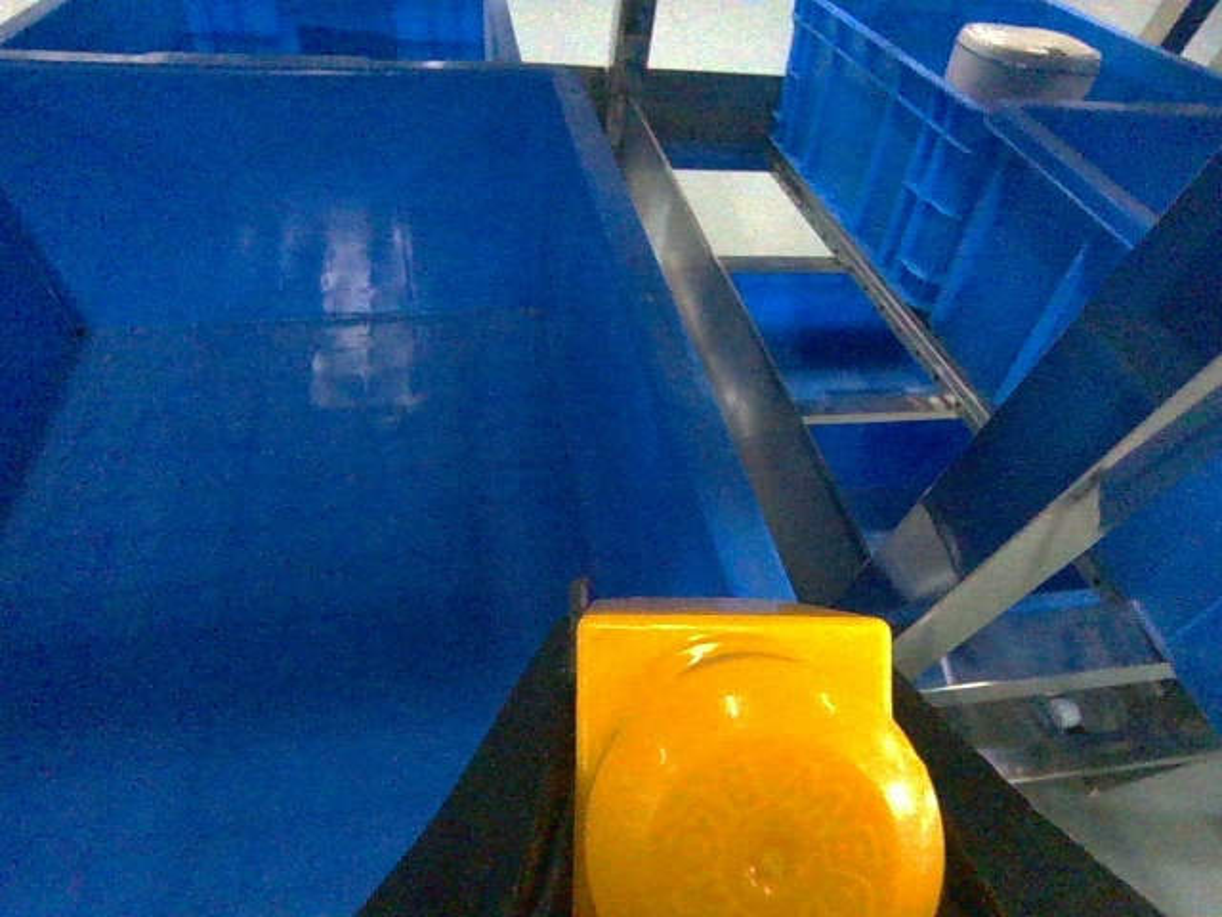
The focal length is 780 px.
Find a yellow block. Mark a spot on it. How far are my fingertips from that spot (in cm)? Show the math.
Where the fingertips would meet: pixel (691, 652), depth ~ 10.0 cm
Yellow block: pixel (736, 753), depth ~ 6.1 cm
Ahead = object depth - fingertip depth = 6.1 - 10.0 = -3.9 cm
Right of the fingertips ~ 0.0 cm
Down from the fingertips ~ -0.1 cm
Total distance = sqrt(ahead**2 + right**2 + down**2) = sqrt((-3.9)**2 + 0.0**2 + (-0.1)**2) = 3.9 cm
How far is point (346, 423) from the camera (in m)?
0.469
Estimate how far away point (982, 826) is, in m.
0.067
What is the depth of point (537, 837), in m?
0.067
